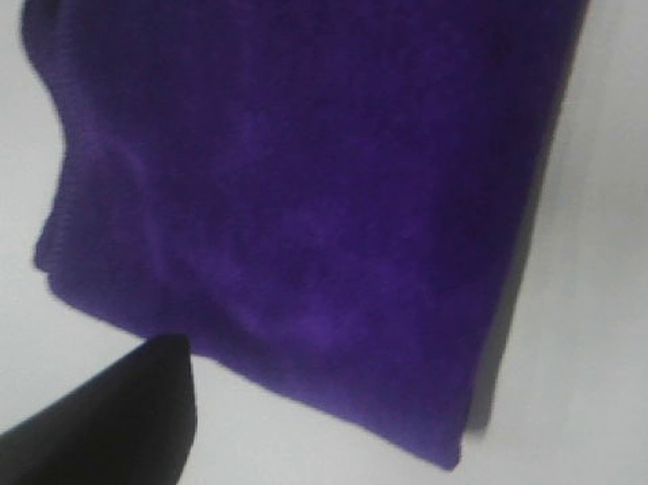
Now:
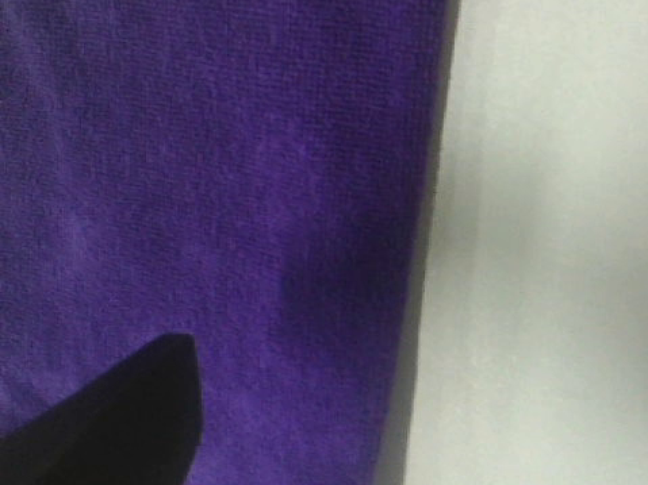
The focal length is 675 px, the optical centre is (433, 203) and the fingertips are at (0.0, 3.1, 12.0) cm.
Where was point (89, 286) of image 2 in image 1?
[255, 173]
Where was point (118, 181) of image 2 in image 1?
[295, 83]
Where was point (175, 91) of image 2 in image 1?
[357, 6]
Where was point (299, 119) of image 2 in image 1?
[465, 29]
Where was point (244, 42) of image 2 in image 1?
out of view
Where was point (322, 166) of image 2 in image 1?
[478, 68]
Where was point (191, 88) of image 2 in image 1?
[372, 3]
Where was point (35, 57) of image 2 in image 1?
out of view
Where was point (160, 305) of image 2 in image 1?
[318, 189]
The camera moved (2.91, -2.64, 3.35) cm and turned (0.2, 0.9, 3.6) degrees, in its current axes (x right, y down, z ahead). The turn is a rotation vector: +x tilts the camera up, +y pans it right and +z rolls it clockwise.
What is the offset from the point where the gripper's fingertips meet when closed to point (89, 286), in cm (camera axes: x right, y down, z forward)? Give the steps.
Match in image 1: (255, 173)
Lens distortion: small
With the camera's turn undone = (255, 173) rotated by (-0.2, -0.9, -3.6) degrees = (242, 187)
Disparity in x = 242 − 89 = 153 px
Pixels from centre = 242 − 433 = -191 px
Depth = (focal length × move right − pixels from centre × move ahead) ÷ disparity = (675 × 2.91 − (-191) × 3.35) ÷ 153 = (1964.25 − (-639.85)) ÷ 153 = 2604.1 ÷ 153 = 17.0 cm
Right of the camera = (x − centre x) × depth ÷ focal length = (89 − 433) × 17.0 ÷ 675 = -8.7 cm
Down from the camera = (y − centre y) × depth ÷ focal length = (286 − 203) × 17.0 ÷ 675 = 2.1 cm
Offset = (right, down, depth) − fingertips = (-8.7, 2.1, 17.0) − (0.0, 3.1, 12.0) = (-8.7, -1.0, 5.0) cm
Is that point where the fingertips would close? no
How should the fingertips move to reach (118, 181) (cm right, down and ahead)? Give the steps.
Match in image 1: (295, 83)
Lens distortion: small
With the camera's turn undone = (295, 83) rotated by (-0.2, -0.9, -3.6) degrees = (277, 94)
Disparity in x = 277 − 118 = 159 px
Pixels from centre = 277 − 433 = -156 px
Depth = (focal length × move right − pixels from centre × move ahead) ÷ disparity = (675 × 2.91 − (-156) × 3.35) ÷ 159 = (1964.25 − (-522.6)) ÷ 159 = 2486.85 ÷ 159 = 15.6 cm
Right of the camera = (x − centre x) × depth ÷ focal length = (118 − 433) × 15.6 ÷ 675 = -7.3 cm
Down from the camera = (y − centre y) × depth ÷ focal length = (181 − 203) × 15.6 ÷ 675 = -0.5 cm
Offset = (right, down, depth) − fingertips = (-7.3, -0.5, 15.6) − (0.0, 3.1, 12.0) = (-7.3, -3.6, 3.6) cm
Is that point where the fingertips would close? no
